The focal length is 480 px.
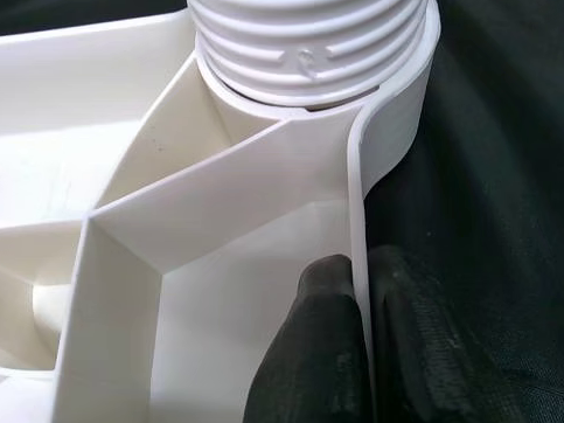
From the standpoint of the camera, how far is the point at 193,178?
0.12m

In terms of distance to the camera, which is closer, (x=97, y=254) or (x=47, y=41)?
(x=97, y=254)

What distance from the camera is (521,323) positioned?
0.11 m

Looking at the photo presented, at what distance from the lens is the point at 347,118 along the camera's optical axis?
11.0 centimetres

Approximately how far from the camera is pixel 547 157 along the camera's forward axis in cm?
13.1

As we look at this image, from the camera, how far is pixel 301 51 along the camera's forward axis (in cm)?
9.6

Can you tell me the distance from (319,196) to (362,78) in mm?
47

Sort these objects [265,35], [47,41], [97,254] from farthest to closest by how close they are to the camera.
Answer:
[47,41], [97,254], [265,35]

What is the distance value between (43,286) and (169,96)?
0.08 m

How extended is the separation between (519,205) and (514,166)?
13mm

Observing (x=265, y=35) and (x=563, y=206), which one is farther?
(x=563, y=206)

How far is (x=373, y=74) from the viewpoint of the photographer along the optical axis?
0.332 ft

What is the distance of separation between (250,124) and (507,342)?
8.2cm

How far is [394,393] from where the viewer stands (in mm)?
61

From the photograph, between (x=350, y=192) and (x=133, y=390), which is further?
(x=133, y=390)

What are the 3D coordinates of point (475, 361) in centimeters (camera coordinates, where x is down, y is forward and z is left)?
(1.9, 5.9, -2.5)

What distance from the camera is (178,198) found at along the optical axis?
123 mm

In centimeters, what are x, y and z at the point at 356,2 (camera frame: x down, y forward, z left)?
(-3.8, 8.7, -1.4)

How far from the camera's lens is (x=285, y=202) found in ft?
0.46

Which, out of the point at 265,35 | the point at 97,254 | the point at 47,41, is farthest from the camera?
the point at 47,41

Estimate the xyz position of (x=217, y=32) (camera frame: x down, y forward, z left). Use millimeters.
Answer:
(-36, 98, 13)

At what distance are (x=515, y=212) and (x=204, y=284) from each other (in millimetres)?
91

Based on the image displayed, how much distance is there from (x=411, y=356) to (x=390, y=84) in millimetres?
64
